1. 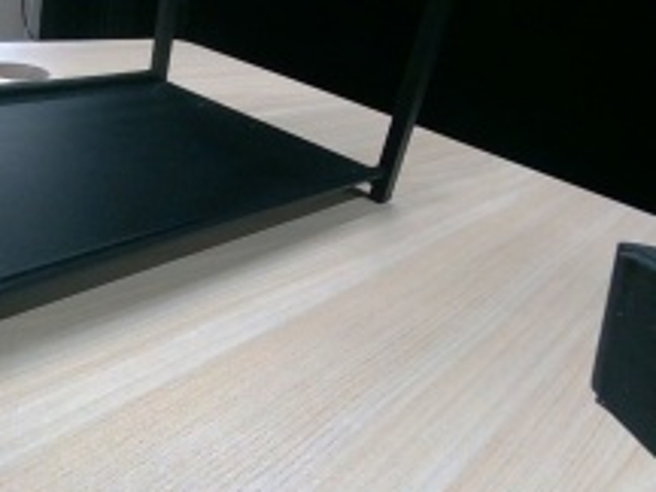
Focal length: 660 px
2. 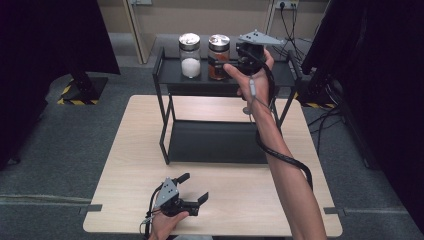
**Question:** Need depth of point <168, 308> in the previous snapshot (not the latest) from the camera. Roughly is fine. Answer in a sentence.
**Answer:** From the lens, point <168, 308> in the previous snapshot (not the latest) is about 25 centimetres away.

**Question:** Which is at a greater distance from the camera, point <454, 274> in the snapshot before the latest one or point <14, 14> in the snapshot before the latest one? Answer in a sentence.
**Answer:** In terms of distance to the camera, between point <454, 274> in the snapshot before the latest one and point <14, 14> in the snapshot before the latest one the larger belongs to point <14, 14> in the snapshot before the latest one.

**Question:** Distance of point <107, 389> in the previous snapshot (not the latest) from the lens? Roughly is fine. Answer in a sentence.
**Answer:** Seen from the camera, point <107, 389> in the previous snapshot (not the latest) lies at a depth of 20 centimetres.

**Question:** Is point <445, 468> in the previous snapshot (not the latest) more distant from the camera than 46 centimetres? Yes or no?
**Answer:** no

